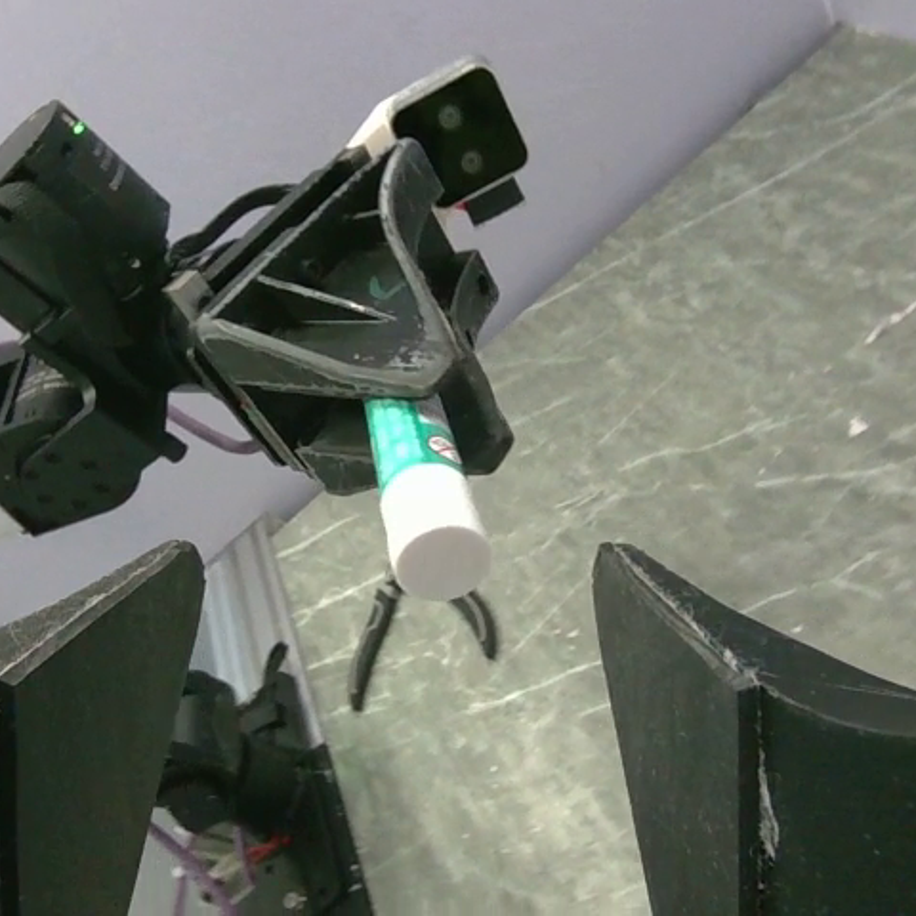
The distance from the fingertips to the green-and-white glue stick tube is 0.015 m.
